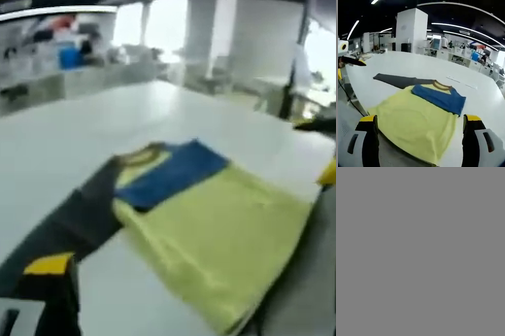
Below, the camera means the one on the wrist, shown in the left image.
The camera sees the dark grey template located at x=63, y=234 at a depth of 33.6cm.
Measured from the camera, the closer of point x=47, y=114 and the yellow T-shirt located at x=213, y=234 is the yellow T-shirt located at x=213, y=234.
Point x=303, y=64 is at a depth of 94.1cm.
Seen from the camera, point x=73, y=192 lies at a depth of 42.7cm.
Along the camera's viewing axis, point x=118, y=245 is 33.0cm out.
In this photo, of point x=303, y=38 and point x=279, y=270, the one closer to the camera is point x=279, y=270.
